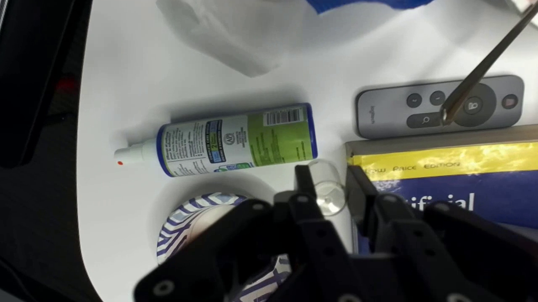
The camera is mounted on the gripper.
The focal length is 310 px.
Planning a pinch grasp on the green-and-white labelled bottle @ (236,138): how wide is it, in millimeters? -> roughly 47 mm
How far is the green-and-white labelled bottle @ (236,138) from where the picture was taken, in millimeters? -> roughly 255 mm
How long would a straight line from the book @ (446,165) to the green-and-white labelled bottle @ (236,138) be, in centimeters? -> roughly 17.3 cm
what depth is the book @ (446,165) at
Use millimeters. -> roughly 252 mm
